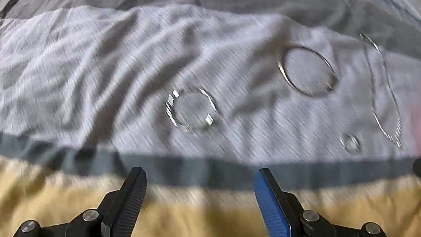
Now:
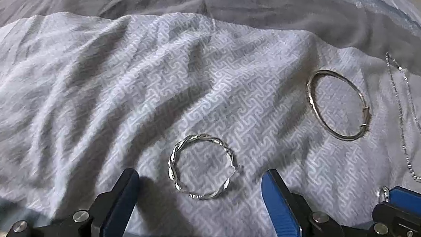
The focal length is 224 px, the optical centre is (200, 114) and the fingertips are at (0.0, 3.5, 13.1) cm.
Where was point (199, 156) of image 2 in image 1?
[190, 102]
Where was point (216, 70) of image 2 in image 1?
[204, 44]
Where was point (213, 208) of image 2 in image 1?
[199, 137]
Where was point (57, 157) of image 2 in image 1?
[86, 105]
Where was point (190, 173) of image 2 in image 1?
[183, 113]
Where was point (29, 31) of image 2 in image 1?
[57, 21]
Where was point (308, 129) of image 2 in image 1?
[275, 85]
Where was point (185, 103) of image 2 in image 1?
[180, 66]
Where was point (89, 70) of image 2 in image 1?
[109, 46]
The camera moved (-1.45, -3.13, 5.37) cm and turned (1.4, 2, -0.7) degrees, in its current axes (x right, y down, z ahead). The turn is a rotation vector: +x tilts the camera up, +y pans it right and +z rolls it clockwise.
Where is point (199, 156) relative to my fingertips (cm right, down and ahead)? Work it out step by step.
Same point in image 1: (190, 102)
Lens distortion: small
Corrected for the turn = (190, 102) rotated by (-1.4, -2, 0.7) degrees = (182, 107)
Parallax in y = 107 - 156 = -49 px
Pixels from centre = 107 - 114 = -7 px
Depth = (focal length · move down - pixels from centre · move ahead) / parallax = (224 · (-3.13) - (-7) · 5.37) / (-49) = (-701.12 - (-37.59)) / (-49) = -663.53 / (-49) = 13.5 cm
Right of the camera = (x - centre x) · depth / focal length = (199 - 200) · 13.5 / 224 = -0.1 cm
Down from the camera = (y - centre y) · depth / focal length = (156 - 114) · 13.5 / 224 = 2.5 cm
Offset = (right, down, depth) - fingertips = (-0.1, 2.5, 13.5) - (0.0, 3.5, 13.1) = (-0.1, -1.0, 0.4) cm
If I closed now, would that point be between the fingertips? maybe
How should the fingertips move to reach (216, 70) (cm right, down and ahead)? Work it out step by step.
Same point in image 1: (204, 44)
Lens distortion: too large to triangulate
Estimated depth ≈ 16.3 cm
Right of the camera = (x - centre x) · depth / focal length = (216 - 200) · 16.3 / 224 = 1.2 cm
Down from the camera = (y - centre y) · depth / focal length = (70 - 114) · 16.3 / 224 = -3.2 cm
Offset = (right, down, depth) - fingertips = (1.2, -3.2, 16.3) - (0.0, 3.5, 13.1) = (1.2, -6.7, 3.2) cm
If I closed now, would that point be between the fingertips? no
